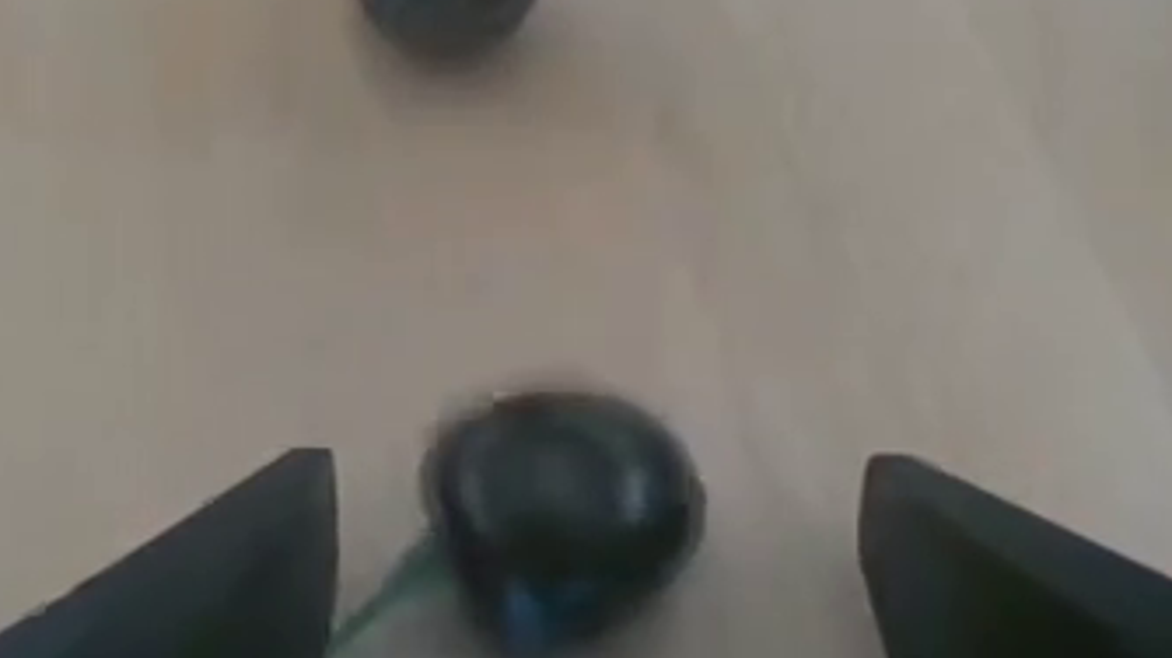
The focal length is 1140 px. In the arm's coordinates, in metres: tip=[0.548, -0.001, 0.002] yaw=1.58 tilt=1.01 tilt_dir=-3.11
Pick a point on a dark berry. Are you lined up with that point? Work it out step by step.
Dark berry: at (565, 516)
Where the gripper would land, going straight down: (597, 535)
Offset right in the image ≈ -0.004 m
Offset up in the image ≈ -0.006 m
Image right, in the arm's axes = (cos(yaw), sin(yaw)) = (cos(1.58), sin(1.58)) = (-0.009, 1.000)
Image up, in the arm's axes = (-sin(yaw), cos(yaw)) = (-1.000, -0.009)
Move = offset right × image right + offset up × image up = -0.004 × (-0.009, 1.000) + (-0.006) × (-1.000, -0.009) = (0.006, -0.004) m
Target = tip + move = (0.548, -0.001) + (0.006, -0.004) = (0.554, -0.005) m
Distance to move = √(0.006² + (-0.004)²) = 0.007 m
Lined up (within 0.02 m)? 0.007 < 0.02, so yes
